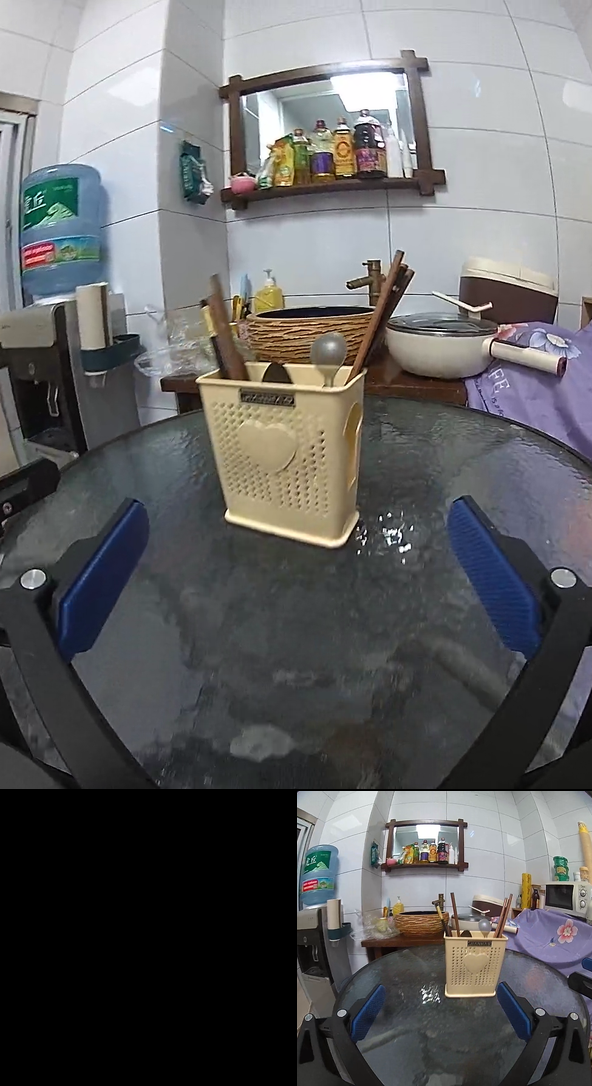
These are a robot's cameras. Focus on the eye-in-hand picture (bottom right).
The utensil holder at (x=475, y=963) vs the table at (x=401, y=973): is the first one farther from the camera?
No
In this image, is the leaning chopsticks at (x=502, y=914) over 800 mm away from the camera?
No
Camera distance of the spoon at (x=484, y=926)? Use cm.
34.6 cm
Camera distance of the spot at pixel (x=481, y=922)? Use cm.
35.2 cm
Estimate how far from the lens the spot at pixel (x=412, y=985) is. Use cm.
37.8 cm
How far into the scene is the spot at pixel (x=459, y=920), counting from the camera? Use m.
0.860 m
